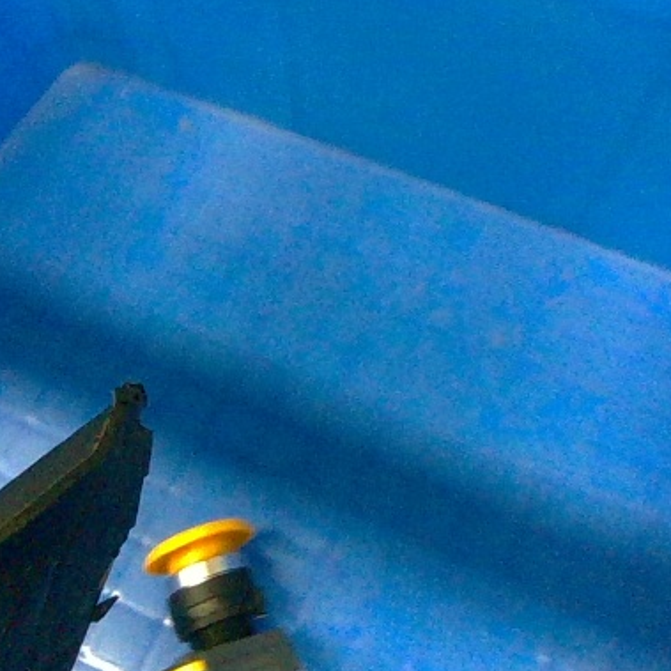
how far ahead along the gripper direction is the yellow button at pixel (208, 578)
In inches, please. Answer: Around 2.7 inches forward.
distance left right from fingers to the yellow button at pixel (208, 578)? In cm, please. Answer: From here, 6.3 centimeters to the left.
